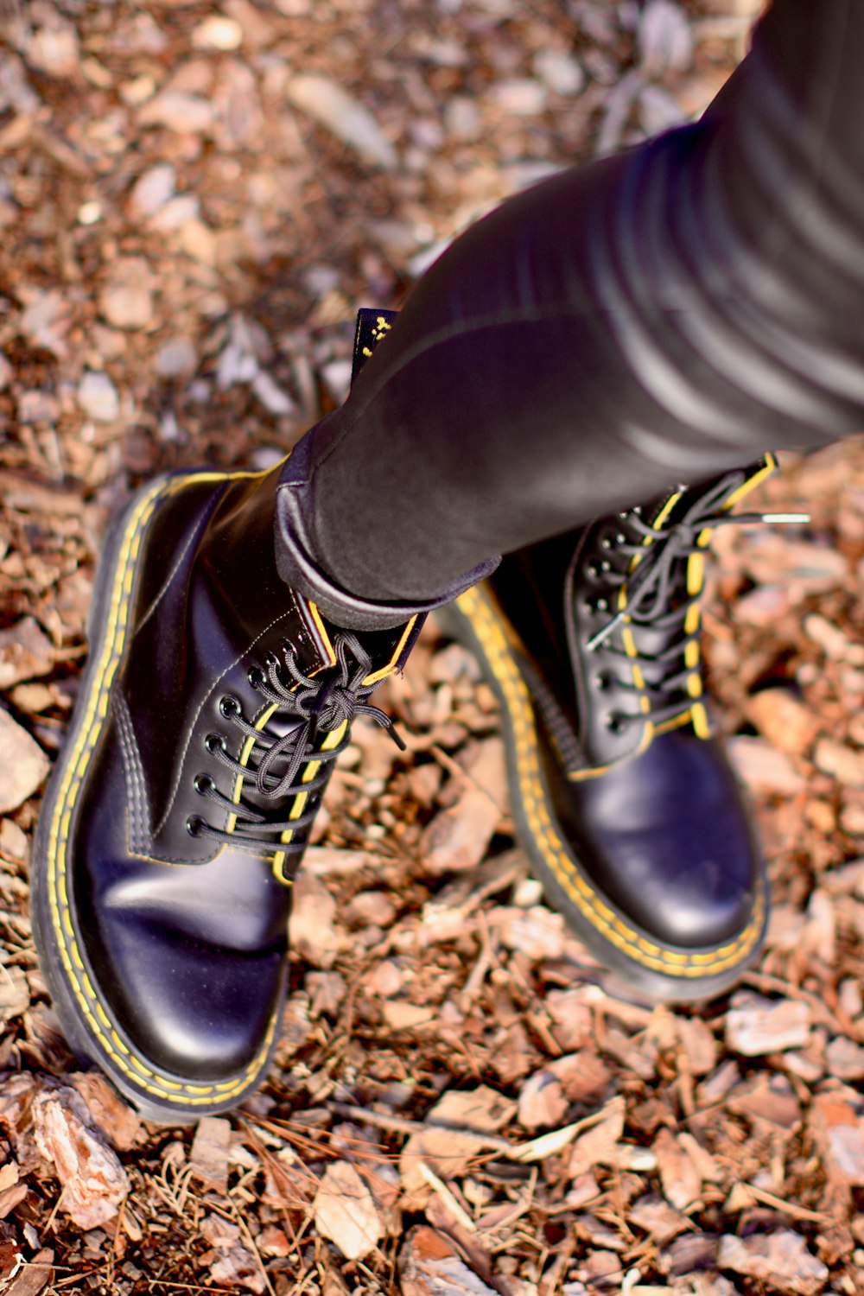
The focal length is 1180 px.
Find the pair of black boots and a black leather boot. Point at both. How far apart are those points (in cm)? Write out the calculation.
Pair of black boots: pixel (271, 743), depth: about 47.9 cm
Black leather boot: pixel (193, 796), depth: about 49.1 cm
Difference in the image plane: about 4.1 cm
Depth difference = 49.1 - 47.9 = 1.2 cm
Straight-line distance = sqrt(difference in the image plane^2 + depth difference^2) = sqrt(4.1^2 + 1.2^2) = 4.3 cm
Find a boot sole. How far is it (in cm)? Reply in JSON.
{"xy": [51, 855], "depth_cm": 50.6}
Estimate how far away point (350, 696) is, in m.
0.456
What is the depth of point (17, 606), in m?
0.567
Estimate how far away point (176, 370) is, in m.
0.660
